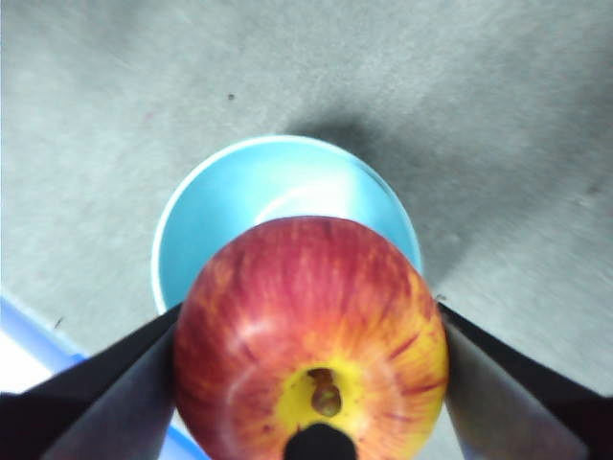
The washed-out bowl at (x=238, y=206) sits 22.4 cm from the camera.
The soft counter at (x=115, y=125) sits 24.8 cm from the camera.
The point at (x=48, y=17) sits 24.6 cm from the camera.
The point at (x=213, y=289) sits 9.6 cm from the camera.
